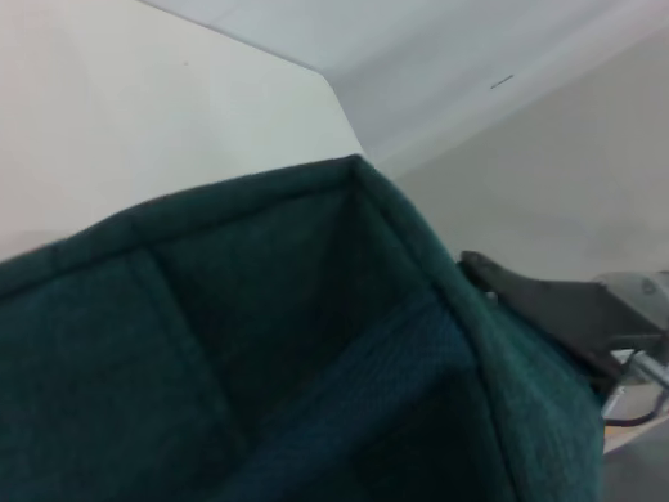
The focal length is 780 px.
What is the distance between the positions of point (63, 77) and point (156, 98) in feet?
0.298

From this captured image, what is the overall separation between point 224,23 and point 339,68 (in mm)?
239

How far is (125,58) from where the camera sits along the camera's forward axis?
533 mm

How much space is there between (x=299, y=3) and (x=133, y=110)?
234mm

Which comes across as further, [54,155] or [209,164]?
[209,164]

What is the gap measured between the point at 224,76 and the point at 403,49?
1.040 feet

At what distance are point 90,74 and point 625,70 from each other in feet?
4.155

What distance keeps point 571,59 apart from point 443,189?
395 millimetres

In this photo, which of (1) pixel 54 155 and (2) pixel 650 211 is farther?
(2) pixel 650 211

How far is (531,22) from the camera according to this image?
3.395 feet

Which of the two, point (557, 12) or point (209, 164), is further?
point (557, 12)

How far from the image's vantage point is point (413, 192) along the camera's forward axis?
166.9 centimetres

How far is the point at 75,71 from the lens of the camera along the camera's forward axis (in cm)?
47.5

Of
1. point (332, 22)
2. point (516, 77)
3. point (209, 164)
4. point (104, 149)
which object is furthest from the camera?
point (516, 77)

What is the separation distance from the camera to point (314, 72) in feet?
2.818

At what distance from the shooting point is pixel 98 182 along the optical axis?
1.457 feet

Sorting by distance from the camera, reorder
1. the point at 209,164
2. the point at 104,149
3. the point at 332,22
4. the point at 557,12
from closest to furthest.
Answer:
the point at 104,149 → the point at 209,164 → the point at 332,22 → the point at 557,12

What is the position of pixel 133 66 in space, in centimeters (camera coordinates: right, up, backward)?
(-13.8, 12.7, -53.8)

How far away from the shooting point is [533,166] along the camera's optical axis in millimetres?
1590

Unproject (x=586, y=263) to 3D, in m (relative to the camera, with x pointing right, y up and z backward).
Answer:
(0.510, -0.024, -1.606)

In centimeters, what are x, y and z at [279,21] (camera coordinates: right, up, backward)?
(-4.9, 20.7, -70.2)

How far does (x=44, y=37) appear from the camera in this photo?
1.520ft

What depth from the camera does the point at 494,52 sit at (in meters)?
1.085
